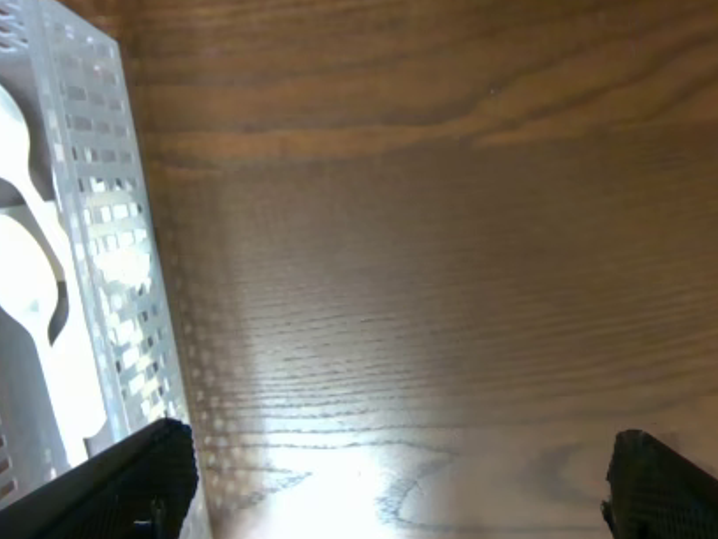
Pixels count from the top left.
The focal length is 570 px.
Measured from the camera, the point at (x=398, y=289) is 0.33 m away.
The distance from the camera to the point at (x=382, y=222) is 0.32 m.
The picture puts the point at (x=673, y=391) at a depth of 0.32 m.
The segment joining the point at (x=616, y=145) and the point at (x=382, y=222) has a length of 0.14 m.
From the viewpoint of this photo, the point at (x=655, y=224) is 0.31 m away.
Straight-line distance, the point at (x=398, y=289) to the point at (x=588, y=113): 0.14 m.
